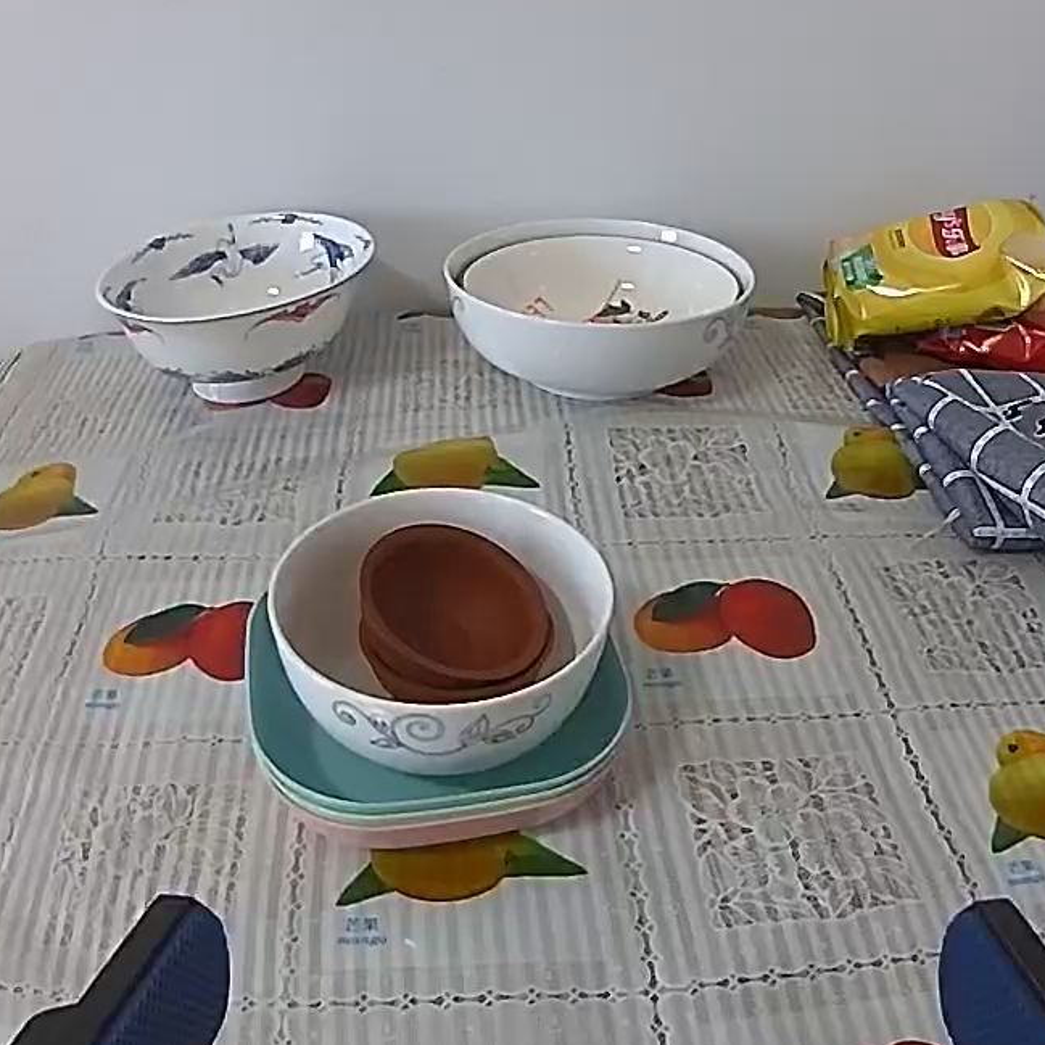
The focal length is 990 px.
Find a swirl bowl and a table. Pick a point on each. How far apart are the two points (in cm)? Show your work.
Swirl bowl: at (387, 717), depth ≈ 30.9 cm
Table: at (633, 1037), depth ≈ 30.6 cm
Difference across the image ≈ 13.1 cm
Depth difference = 30.9 - 30.6 = 0.3 cm
Distance = √(difference across the image² + depth difference²) = √(13.1² + 0.3²) = 13.1 cm
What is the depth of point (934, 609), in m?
0.470
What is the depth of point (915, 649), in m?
0.447
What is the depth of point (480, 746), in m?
0.326
